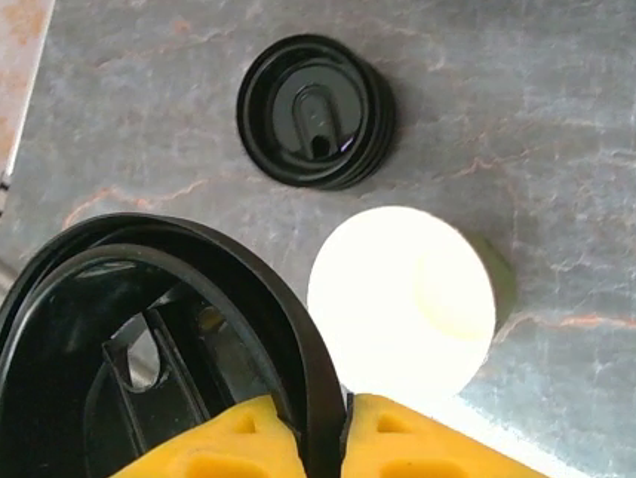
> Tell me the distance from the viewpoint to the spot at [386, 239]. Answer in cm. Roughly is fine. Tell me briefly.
Roughly 30 cm.
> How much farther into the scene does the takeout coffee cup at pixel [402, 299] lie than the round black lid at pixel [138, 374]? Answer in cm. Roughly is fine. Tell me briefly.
About 23 cm further away.
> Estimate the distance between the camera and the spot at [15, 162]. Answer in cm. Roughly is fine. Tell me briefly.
Close to 58 cm.
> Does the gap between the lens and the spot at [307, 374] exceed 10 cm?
no
